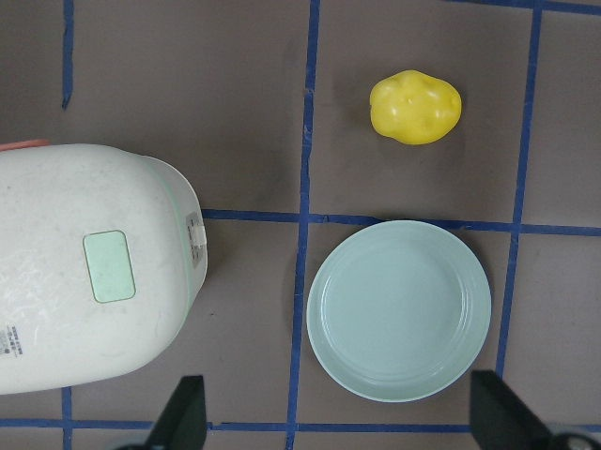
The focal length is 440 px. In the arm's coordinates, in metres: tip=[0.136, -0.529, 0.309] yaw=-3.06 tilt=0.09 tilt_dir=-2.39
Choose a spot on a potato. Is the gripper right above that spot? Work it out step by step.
Potato: pixel (415, 109)
Spot straight below the gripper: (293, 262)
Error right in the picture ≈ 0.117 m
Error up in the picture ≈ 0.153 m
Picture right, in the arm's axes = (cos(yaw), sin(yaw)) = (cos(-3.06), sin(-3.06)) = (-0.997, -0.082)
Picture up, in the arm's axes = (-sin(yaw), cos(yaw)) = (0.082, -0.997)
Move = error right × picture right + error up × picture up = 0.117 × (-0.997, -0.082) + 0.153 × (0.082, -0.997) = (-0.104, -0.162) m
Goal = tip + move = (0.136, -0.529) + (-0.104, -0.162) = (0.032, -0.691) m
Distance to move = √((-0.104)² + (-0.162)²) = 0.193 m
Lined up (within 0.02 m)? 0.193 ≥ 0.02, so no
